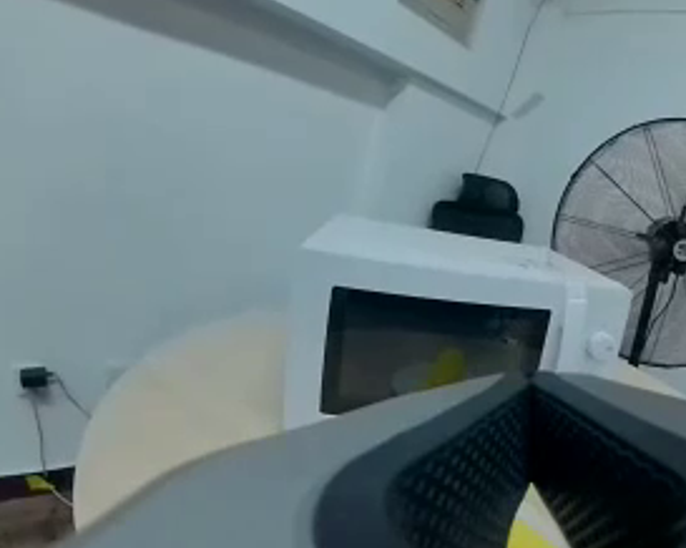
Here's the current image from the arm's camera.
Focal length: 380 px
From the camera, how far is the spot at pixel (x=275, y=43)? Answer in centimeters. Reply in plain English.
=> The distance between the lens and the spot at pixel (x=275, y=43) is 115.0 cm.
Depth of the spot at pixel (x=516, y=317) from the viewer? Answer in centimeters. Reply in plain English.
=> The spot at pixel (x=516, y=317) sits 44.5 cm from the camera.
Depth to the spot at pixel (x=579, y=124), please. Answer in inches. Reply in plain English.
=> The camera sees the spot at pixel (x=579, y=124) at a depth of 56.4 in.
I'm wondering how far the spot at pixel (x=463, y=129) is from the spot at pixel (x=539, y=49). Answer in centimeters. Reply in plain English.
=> Straight-line distance, the spot at pixel (x=539, y=49) to the spot at pixel (x=463, y=129): 65.4 cm.
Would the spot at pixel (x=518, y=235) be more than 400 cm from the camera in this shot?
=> Nope.
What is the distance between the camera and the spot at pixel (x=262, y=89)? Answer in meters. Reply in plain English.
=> The distance between the lens and the spot at pixel (x=262, y=89) is 1.188 m.
